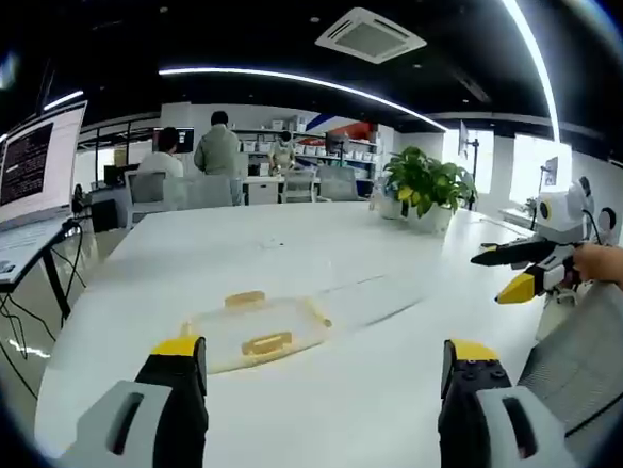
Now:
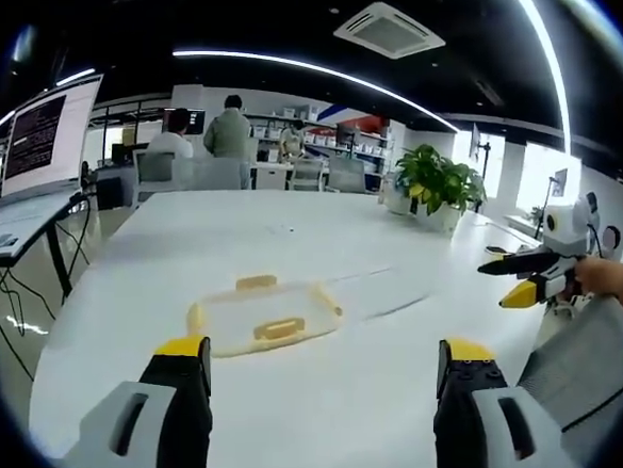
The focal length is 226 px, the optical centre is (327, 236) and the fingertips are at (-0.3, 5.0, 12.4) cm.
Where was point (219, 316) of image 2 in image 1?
[209, 333]
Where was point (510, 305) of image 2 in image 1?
[507, 300]
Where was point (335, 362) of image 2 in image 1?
[324, 374]
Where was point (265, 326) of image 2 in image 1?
[253, 342]
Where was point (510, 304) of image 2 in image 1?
[507, 299]
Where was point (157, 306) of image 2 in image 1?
[150, 325]
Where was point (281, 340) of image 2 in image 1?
[269, 355]
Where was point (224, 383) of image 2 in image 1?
[216, 398]
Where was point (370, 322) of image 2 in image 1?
[360, 331]
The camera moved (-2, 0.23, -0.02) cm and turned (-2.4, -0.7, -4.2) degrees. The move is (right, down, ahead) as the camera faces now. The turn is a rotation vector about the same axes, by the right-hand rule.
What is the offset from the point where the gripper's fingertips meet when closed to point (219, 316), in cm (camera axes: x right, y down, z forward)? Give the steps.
Match in image 1: (209, 333)
Lens distortion: too large to triangulate
Depth ~ 26.0 cm
Right of the camera ~ -14.2 cm
Down from the camera ~ 10.5 cm
Offset = (right, down, depth) - fingertips = (-14.2, 10.5, 26.0) - (-0.3, 5.0, 12.4) = (-13.9, 5.5, 13.6) cm
Would the fingertips close on that exact spot? no
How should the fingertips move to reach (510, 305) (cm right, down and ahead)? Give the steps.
Match in image 1: (507, 300)
Lens distortion: too large to triangulate
Depth ~ 19.3 cm
Right of the camera ~ 21.9 cm
Down from the camera ~ 8.2 cm
Offset = (right, down, depth) - fingertips = (21.9, 8.2, 19.3) - (-0.3, 5.0, 12.4) = (22.2, 3.2, 6.9) cm
Would the fingertips close on that exact spot? no
